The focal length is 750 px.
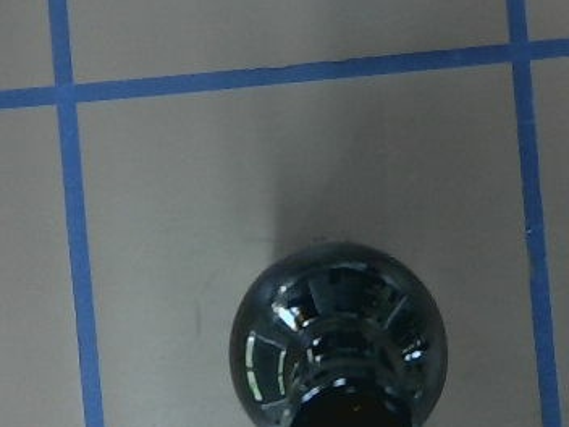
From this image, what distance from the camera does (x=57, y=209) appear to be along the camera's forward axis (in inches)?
15.74

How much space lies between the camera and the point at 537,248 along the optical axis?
0.391m

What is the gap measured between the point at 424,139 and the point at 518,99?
54mm

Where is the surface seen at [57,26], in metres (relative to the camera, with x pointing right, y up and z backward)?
(-0.119, 0.098, -0.399)

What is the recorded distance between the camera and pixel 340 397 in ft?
0.483

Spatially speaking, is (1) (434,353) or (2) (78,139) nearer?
(1) (434,353)

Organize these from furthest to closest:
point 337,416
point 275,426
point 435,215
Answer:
point 435,215 → point 275,426 → point 337,416

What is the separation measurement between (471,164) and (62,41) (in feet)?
0.738

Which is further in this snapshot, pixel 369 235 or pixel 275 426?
pixel 369 235

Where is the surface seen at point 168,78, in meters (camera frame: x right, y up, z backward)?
(-0.061, 0.071, -0.397)

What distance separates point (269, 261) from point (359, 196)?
5.9 cm

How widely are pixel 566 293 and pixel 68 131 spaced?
0.277 meters

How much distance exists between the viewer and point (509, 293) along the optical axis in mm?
392

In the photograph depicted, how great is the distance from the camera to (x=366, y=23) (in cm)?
39.3

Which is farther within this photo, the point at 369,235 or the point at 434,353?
the point at 369,235

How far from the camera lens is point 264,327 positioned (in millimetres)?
243

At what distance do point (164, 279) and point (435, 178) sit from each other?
0.502 feet

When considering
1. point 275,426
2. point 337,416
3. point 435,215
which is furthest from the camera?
point 435,215

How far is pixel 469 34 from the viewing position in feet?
1.284

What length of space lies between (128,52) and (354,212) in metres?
0.146

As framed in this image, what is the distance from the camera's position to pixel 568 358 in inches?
15.40

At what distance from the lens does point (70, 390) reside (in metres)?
0.400

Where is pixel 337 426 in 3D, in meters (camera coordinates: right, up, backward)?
(0.010, -0.042, -0.147)
